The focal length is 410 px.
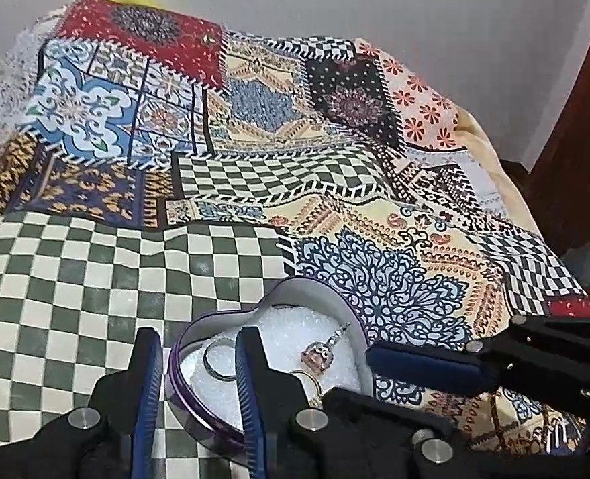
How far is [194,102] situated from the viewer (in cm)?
47.4

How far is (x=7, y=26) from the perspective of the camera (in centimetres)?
95.6

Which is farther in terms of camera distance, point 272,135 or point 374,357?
point 272,135

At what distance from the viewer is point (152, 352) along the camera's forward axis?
102 mm

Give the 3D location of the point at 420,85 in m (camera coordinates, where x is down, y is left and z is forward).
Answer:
(-0.269, -0.236, 0.684)

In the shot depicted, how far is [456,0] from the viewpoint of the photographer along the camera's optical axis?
1345mm

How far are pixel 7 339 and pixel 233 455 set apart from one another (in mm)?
118

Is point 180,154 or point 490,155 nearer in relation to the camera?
point 180,154

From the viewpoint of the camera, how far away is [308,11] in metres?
1.267

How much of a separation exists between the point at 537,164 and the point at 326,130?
1.965 metres

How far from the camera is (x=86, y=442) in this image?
0.066 meters

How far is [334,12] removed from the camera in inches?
50.78

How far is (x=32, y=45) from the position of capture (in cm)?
39.0

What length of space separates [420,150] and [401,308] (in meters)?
0.416

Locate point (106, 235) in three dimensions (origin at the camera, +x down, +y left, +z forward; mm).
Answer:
(-2, 110, 224)

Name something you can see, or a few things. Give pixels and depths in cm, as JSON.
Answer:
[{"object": "heart tin", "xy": [200, 412], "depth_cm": 16.2}, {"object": "quilt", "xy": [39, 288], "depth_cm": 17.7}]

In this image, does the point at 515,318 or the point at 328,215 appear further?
the point at 328,215

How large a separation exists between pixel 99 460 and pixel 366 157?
0.386 meters
